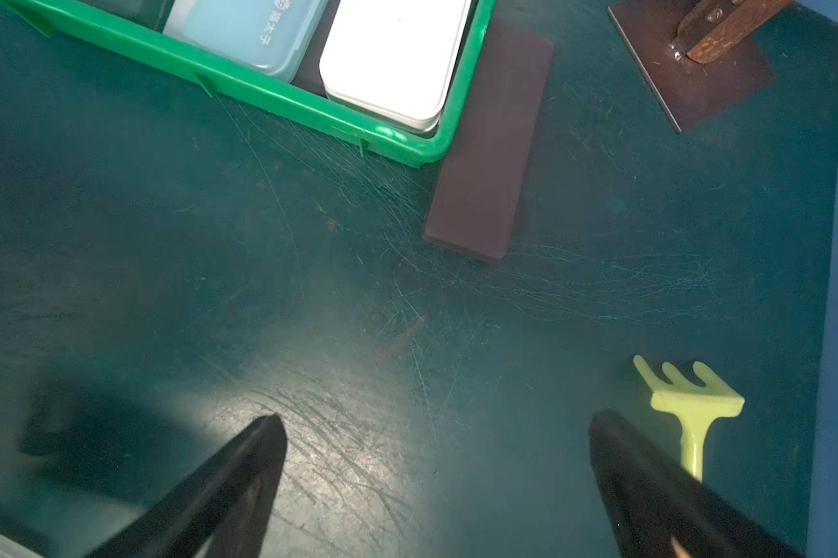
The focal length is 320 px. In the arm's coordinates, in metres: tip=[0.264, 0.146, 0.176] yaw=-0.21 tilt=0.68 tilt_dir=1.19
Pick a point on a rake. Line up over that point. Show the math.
Rake: pixel (691, 403)
Where the gripper would land: (403, 370)
Offset right in the image ≈ 0.221 m
Offset up in the image ≈ -0.020 m
Image right, in the arm's axes = (cos(yaw), sin(yaw)) = (cos(-0.21), sin(-0.21)) = (0.978, -0.208)
Image up, in the arm's axes = (-sin(yaw), cos(yaw)) = (0.208, 0.978)
Move = offset right × image right + offset up × image up = 0.221 × (0.978, -0.208) + (-0.020) × (0.208, 0.978) = (0.212, -0.066) m
New position = tip + move = (0.264, 0.146) + (0.212, -0.066) = (0.476, 0.080) m
Distance to move = √(0.212² + (-0.066)²) = 0.222 m
Lined up before the move (within 0.02 m)? 0.222 ≥ 0.02, so no
